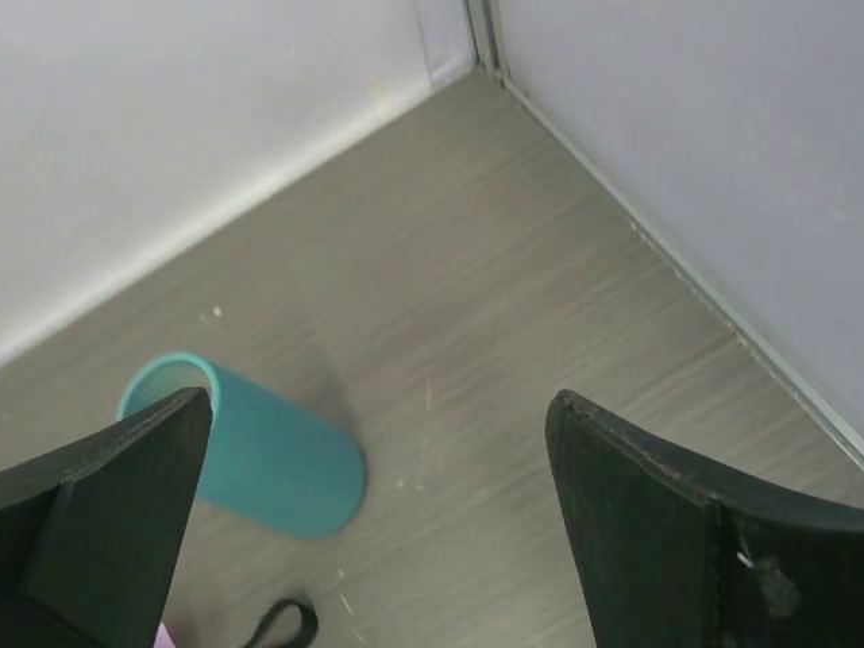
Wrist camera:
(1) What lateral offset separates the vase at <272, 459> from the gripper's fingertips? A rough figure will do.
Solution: 7 centimetres to the left
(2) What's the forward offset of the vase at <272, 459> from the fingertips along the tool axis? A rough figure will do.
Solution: 9 centimetres
